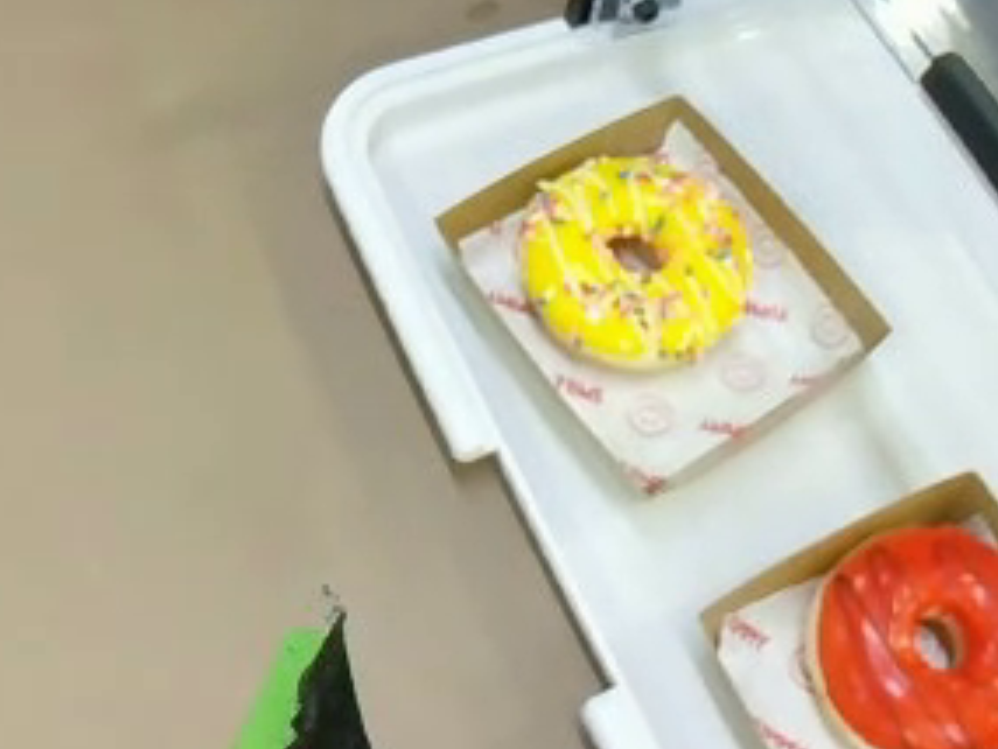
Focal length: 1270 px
If you stuck a marker halfway between the red-glazed donut located at (922, 589) and the yellow donut located at (632, 250), which side of the marker would the yellow donut located at (632, 250) be on, left or right? Format: JSON
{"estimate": "left"}
To set a block down between the red-glazed donut located at (922, 589) and the yellow donut located at (632, 250) in the image, which side of the red-glazed donut located at (922, 589) should it go on, left or right? Format: JSON
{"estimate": "left"}
A crop window starts centred on the image; to move it farther from the brown card box located at (950, 502), should it slide right or left? Format: JSON
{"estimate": "left"}
